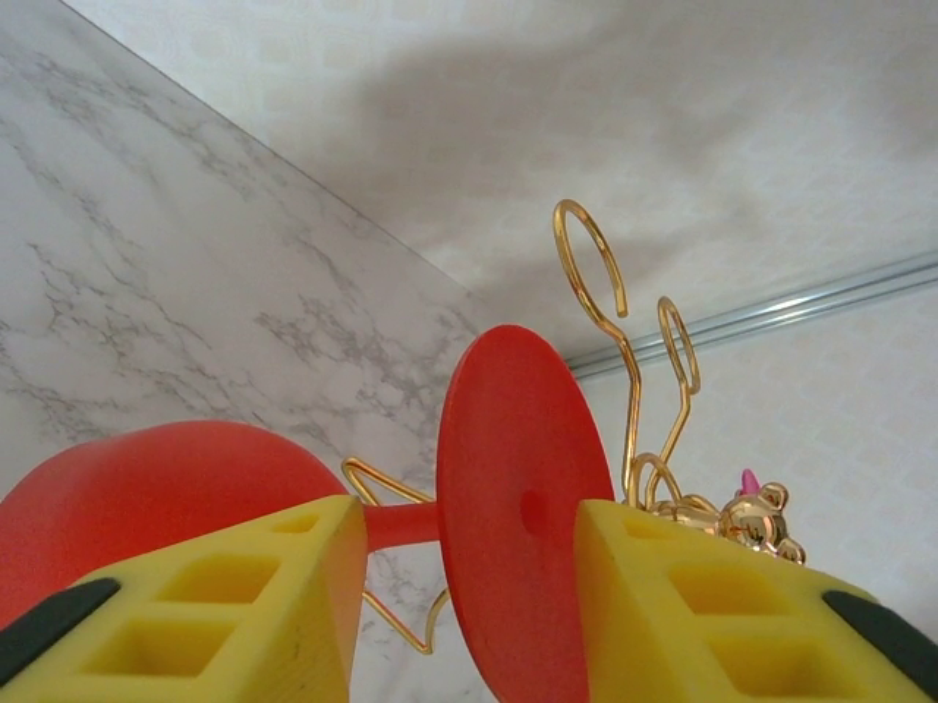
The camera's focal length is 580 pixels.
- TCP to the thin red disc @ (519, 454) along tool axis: 1.9 cm
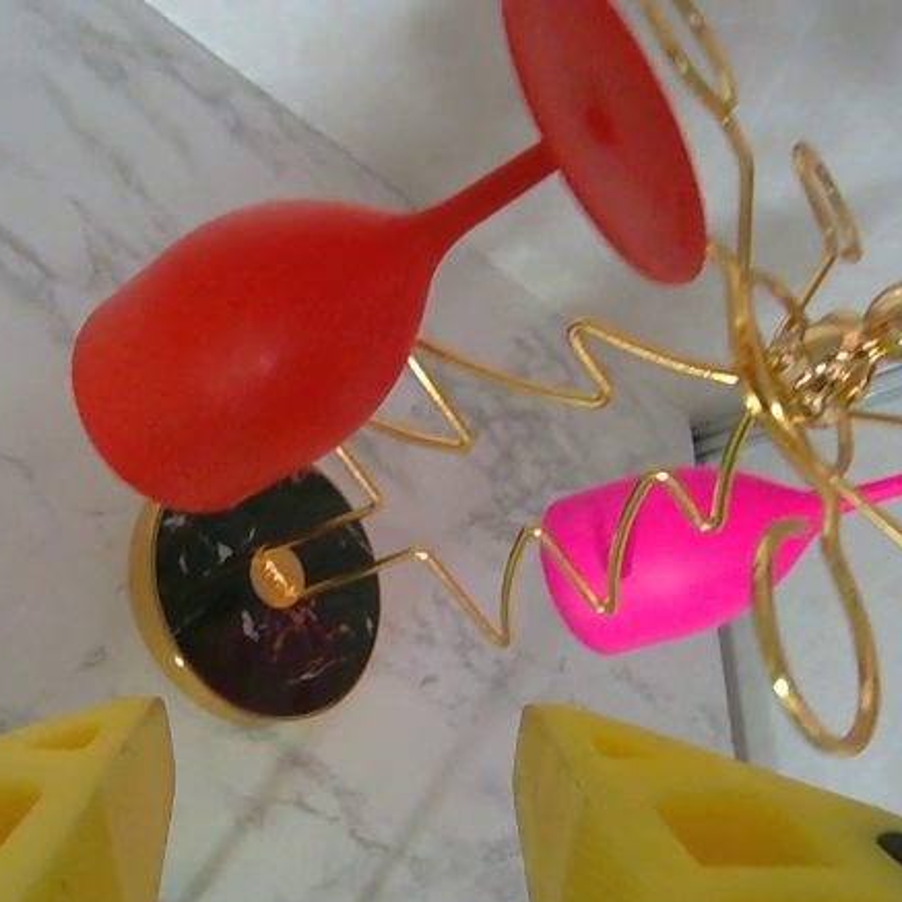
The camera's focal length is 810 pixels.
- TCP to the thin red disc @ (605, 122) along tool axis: 11.6 cm
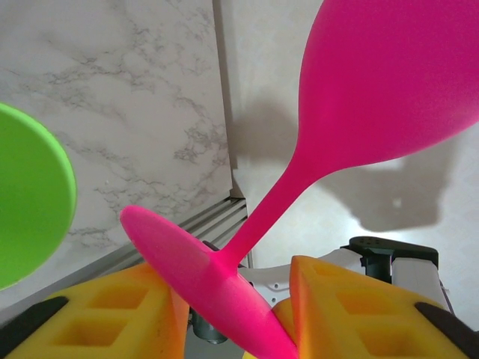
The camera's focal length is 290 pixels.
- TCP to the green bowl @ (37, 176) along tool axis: 6.1 cm
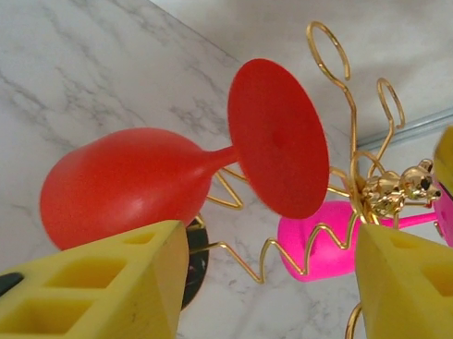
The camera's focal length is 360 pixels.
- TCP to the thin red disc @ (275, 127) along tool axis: 7.8 cm
